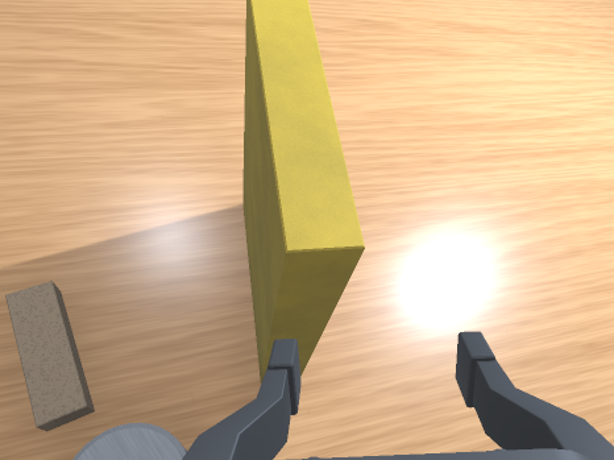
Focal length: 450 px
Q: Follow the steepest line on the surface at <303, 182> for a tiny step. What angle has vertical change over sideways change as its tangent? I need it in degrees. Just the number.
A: 0
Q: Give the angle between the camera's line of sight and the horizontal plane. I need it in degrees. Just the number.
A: 58
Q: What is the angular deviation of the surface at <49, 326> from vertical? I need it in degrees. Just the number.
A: 90
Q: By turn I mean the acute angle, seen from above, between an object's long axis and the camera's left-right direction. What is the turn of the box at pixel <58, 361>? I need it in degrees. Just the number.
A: 65
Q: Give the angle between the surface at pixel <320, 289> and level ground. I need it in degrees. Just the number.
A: 90
